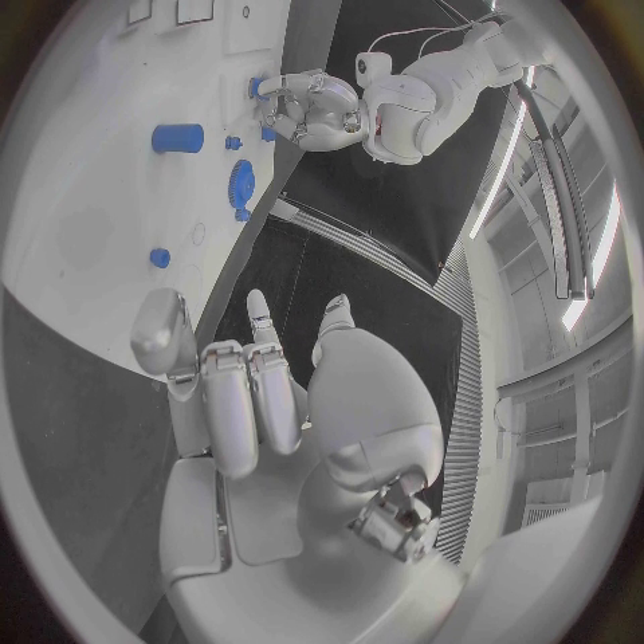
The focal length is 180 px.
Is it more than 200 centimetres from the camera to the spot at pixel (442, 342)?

No.

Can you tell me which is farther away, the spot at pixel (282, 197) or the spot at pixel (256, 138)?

The spot at pixel (282, 197).

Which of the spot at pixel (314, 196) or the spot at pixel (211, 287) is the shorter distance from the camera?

The spot at pixel (211, 287).

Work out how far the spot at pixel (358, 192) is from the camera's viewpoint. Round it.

Approx. 94 centimetres.

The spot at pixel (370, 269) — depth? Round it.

Approx. 91 centimetres.

